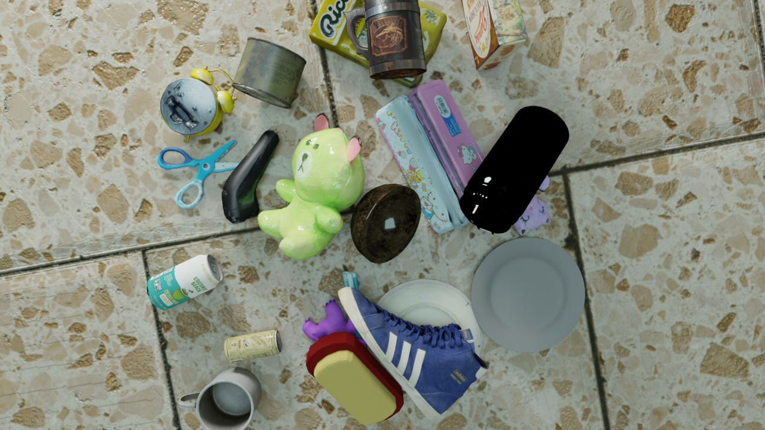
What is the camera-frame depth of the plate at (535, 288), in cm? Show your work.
Opposite edges: (530, 237), (530, 352)
Physical span across the view ~ 17.9 cm
Span in the image = 352 - 237 = 115 px
Focal length ~ 550 px
Distance = focal length * physical span / span in the image = 550 * 17.9 / 115 = 85.6 cm
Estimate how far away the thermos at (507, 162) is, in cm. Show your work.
Opposite edges: (554, 112), (475, 226)
Physical span across the view ~ 19.4 cm
Span in the image = sqrt((554 - 475)**2 + (226 - 112)**2) = 139 px
Distance = focal length * physical span / span in the image = 550 * 19.4 / 139 = 76.8 cm
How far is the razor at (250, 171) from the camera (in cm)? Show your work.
Opposite edges: (266, 130), (240, 222)
Physical span across the view ~ 14.5 cm
Span in the image = sqrt((266 - 240)**2 + (222 - 130)**2) = 96 px
Distance = focal length * physical span / span in the image = 550 * 14.5 / 96 = 83.1 cm
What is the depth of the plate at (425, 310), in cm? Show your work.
Opposite edges: (382, 296), (485, 344)
Physical span across the view ~ 17.6 cm
Span in the image = sqrt((485 - 382)**2 + (344 - 296)**2) = 114 px
Distance = focal length * physical span / span in the image = 550 * 17.6 / 114 = 84.9 cm
